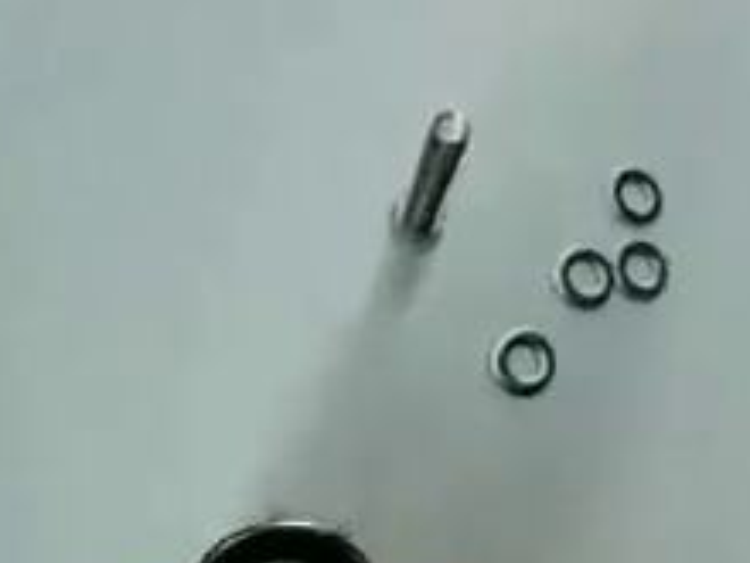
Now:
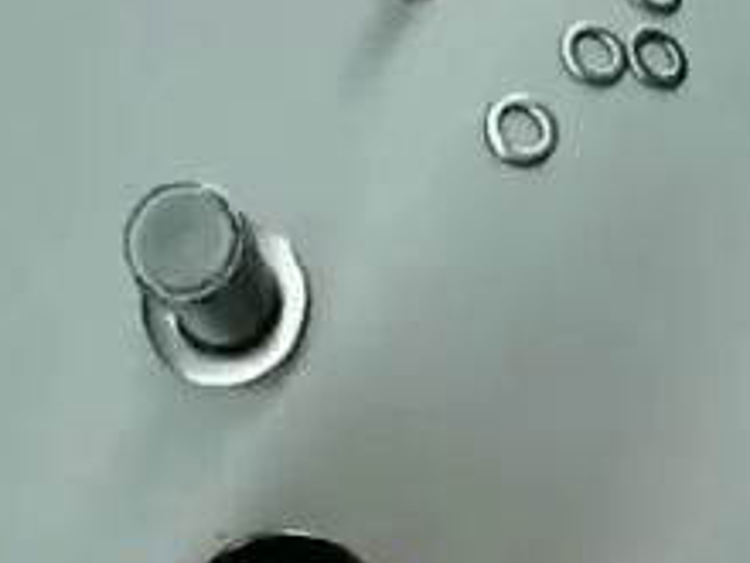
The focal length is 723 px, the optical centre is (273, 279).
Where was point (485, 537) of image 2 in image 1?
out of view
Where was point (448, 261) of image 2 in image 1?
[465, 486]
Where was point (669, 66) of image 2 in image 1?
[651, 276]
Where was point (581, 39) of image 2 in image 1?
[572, 263]
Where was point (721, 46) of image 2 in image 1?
[697, 240]
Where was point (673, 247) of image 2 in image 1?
[655, 443]
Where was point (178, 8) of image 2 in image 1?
[207, 266]
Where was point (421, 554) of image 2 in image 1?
out of view
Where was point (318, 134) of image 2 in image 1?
[347, 386]
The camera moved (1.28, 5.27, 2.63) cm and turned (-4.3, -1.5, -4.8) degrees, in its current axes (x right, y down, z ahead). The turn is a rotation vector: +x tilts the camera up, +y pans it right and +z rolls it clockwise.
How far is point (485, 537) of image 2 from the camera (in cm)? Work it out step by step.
In image 1: out of view, so can't triangulate
Estimated depth ≈ 15.5 cm
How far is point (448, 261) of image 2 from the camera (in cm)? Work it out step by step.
In image 1: (465, 486)
Lens distortion: too large to triangulate
Estimated depth ≈ 16.8 cm
